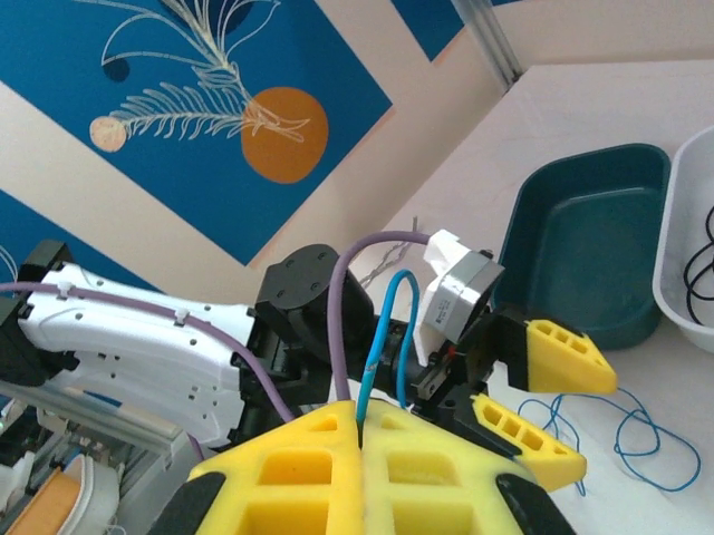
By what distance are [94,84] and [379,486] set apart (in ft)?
2.395

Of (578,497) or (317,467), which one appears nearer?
(317,467)

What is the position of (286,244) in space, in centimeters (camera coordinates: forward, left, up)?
(83.1, 13.0, 4.3)

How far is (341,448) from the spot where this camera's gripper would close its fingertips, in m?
0.024

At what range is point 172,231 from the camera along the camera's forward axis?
73.1cm

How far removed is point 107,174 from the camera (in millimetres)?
662

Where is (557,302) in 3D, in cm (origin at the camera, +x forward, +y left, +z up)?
(50.6, -23.5, -4.1)

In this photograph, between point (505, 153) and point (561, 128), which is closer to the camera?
point (561, 128)

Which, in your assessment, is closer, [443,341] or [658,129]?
[443,341]

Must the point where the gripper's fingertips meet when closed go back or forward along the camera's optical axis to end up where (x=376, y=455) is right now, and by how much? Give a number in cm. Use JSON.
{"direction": "back", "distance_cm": 2.5}

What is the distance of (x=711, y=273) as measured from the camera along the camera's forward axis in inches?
16.39

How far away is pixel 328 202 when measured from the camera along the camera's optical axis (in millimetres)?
837

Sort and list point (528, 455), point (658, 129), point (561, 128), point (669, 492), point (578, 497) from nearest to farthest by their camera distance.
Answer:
point (528, 455), point (669, 492), point (578, 497), point (658, 129), point (561, 128)

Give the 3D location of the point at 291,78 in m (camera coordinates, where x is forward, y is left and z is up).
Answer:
(0.729, 0.105, 0.316)

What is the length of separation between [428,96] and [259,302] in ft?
2.257

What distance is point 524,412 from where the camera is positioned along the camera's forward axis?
458mm

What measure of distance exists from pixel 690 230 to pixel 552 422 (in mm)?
243

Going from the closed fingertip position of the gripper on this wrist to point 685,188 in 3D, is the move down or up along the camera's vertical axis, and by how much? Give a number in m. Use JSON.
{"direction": "up", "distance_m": 0.115}

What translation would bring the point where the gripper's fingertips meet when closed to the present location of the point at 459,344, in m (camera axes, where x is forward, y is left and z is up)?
(0.188, -0.066, -0.016)

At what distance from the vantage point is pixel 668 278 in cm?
39.8

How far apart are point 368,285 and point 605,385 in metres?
0.501

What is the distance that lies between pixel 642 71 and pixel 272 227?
2.087 ft

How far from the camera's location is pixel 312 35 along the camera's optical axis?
2.359ft

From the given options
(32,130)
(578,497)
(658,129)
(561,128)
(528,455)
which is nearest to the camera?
(528,455)

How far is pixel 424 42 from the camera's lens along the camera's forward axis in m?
0.808

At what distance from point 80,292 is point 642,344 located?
1.683 feet

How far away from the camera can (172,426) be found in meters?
0.832
